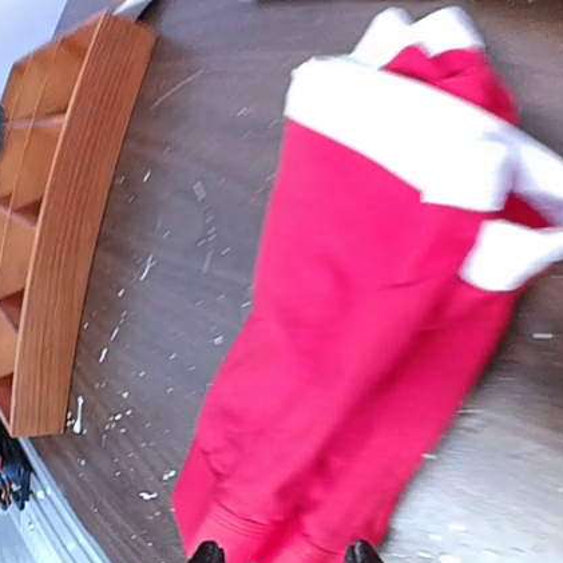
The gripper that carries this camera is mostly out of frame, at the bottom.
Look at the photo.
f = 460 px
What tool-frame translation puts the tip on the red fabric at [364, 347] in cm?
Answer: right: 2.5 / up: 2.4 / forward: 6.0
